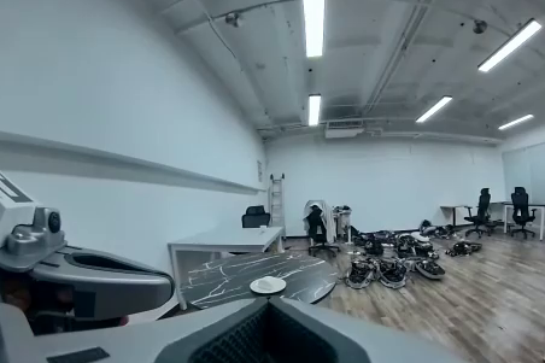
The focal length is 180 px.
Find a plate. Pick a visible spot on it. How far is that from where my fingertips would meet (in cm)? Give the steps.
Where the fingertips would meet: pixel (260, 289), depth ≈ 10.7 cm
Plate: pixel (269, 286), depth ≈ 72.7 cm
Ahead = object depth - fingertip depth = 72.7 - 10.7 = 62.0 cm
Right of the fingertips ≈ -0.1 cm
Down from the fingertips ≈ 29.3 cm
Total distance = sqrt(ahead^2 + right^2 + down^2) = sqrt(62.0^2 + (-0.1)^2 + 29.3^2) = 68.6 cm
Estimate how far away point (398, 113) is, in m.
4.027
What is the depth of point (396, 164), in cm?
448.2
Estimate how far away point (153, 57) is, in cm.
120.2
